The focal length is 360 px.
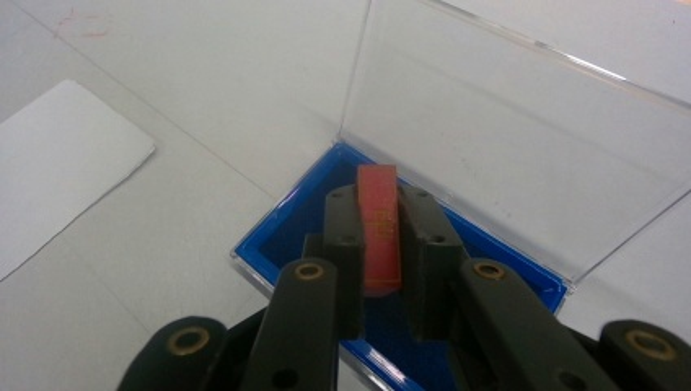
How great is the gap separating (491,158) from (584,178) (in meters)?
0.05

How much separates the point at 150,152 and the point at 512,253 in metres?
0.21

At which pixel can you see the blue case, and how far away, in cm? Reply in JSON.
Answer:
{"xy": [286, 233], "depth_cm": 17.6}

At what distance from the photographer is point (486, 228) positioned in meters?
0.19

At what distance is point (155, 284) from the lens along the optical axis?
0.604 feet

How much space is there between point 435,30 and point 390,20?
0.04 metres

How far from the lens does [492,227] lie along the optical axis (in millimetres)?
188

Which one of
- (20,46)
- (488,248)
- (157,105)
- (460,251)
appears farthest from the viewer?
(20,46)

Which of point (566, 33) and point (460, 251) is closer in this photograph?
point (460, 251)

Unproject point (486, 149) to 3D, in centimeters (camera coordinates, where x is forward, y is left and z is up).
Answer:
(21.1, -8.4, 2.7)

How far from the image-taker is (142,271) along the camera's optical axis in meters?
0.19

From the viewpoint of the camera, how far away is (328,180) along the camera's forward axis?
0.623 feet

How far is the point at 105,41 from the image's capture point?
0.27m

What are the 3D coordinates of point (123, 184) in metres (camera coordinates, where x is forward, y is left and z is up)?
(0.213, 0.134, 0.006)

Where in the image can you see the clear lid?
(522, 123)

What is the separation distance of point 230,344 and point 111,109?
0.24m

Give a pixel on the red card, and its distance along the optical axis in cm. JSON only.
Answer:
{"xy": [378, 224], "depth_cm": 9.4}

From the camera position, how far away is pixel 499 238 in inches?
6.57

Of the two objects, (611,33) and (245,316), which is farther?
(611,33)

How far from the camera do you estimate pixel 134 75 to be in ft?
0.84
